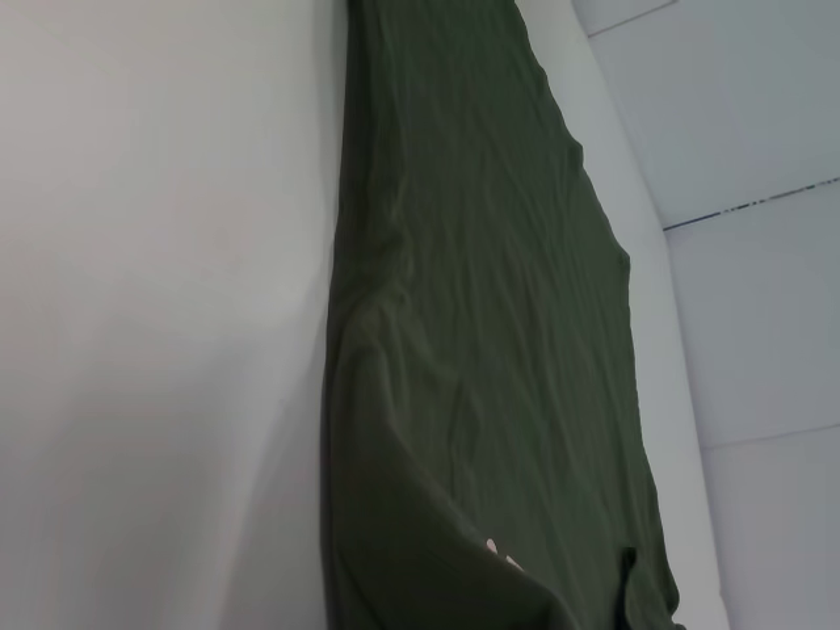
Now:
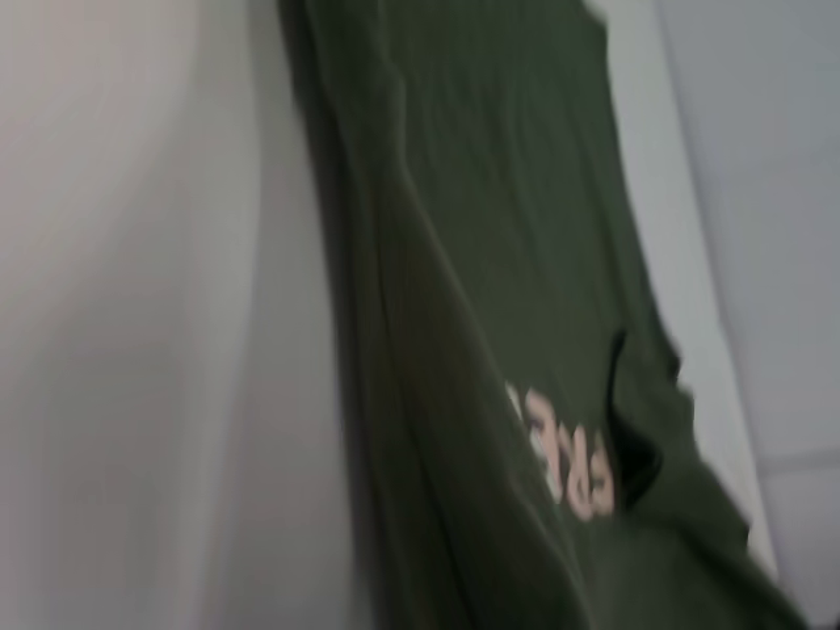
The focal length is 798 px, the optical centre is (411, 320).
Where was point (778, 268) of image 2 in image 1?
[786, 565]
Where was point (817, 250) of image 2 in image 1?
[825, 551]
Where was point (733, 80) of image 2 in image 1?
[740, 367]
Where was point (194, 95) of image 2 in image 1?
[278, 368]
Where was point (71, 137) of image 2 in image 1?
[159, 412]
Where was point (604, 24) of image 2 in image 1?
[626, 304]
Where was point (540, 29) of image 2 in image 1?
[574, 307]
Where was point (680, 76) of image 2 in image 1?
[688, 356]
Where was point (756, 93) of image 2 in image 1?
[763, 383]
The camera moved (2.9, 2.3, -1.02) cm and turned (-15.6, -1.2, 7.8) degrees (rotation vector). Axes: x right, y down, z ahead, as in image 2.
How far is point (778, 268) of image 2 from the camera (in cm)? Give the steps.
Same point in image 1: (786, 565)
Lens distortion: small
Corrected for the turn = (786, 565) rotated by (15.6, 1.2, -7.8) degrees = (807, 290)
Parallax in x = 807 - 778 = 29 px
Pixels from centre = 807 - 411 = 396 px
Depth = (focal length * move right - pixels from centre * move ahead) / parallax = (798 * 2.9 - 396 * (-1.02)) / 29 = (2314.2 - (-403.92)) / 29 = 2718.12 / 29 = 93.7 cm
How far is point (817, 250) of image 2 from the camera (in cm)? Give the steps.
Same point in image 1: (825, 551)
Lens distortion: small
Corrected for the turn = (825, 551) rotated by (15.6, 1.2, -7.8) degrees = (846, 272)
Parallax in x = 846 - 817 = 29 px
Pixels from centre = 846 - 411 = 435 px
Depth = (focal length * move right - pixels from centre * move ahead) / parallax = (798 * 2.9 - 435 * (-1.02)) / 29 = (2314.2 - (-443.7)) / 29 = 2757.9 / 29 = 95.1 cm
